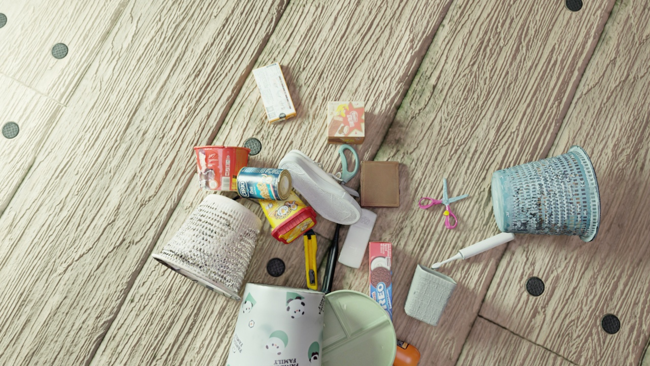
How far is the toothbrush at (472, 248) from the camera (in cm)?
116.5
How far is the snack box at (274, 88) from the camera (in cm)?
123.5
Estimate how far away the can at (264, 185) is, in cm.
109.4
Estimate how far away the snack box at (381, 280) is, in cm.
114.0
